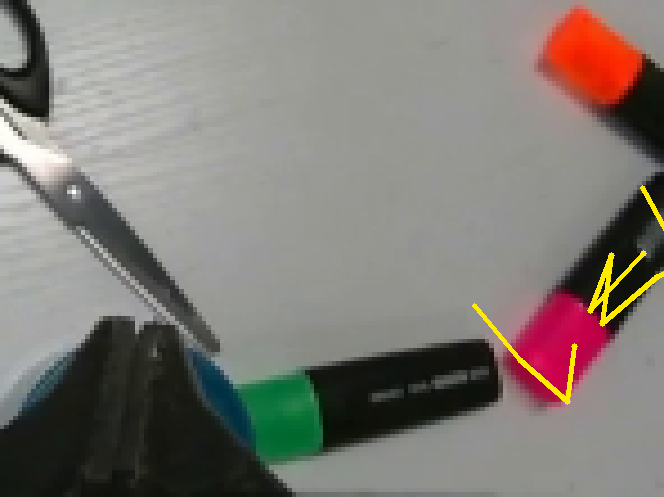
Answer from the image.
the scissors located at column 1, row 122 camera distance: 29.2 cm.
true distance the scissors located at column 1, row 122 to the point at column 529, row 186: 20.1 cm.
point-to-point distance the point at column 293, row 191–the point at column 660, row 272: 14.7 cm.
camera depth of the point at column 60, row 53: 30.6 cm.
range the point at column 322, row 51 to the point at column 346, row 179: 4.8 cm.
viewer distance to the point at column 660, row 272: 38.0 cm.
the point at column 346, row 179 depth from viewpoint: 34.3 cm.
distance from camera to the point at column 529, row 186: 37.6 cm.
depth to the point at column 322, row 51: 34.7 cm.
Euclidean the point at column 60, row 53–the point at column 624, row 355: 24.1 cm.
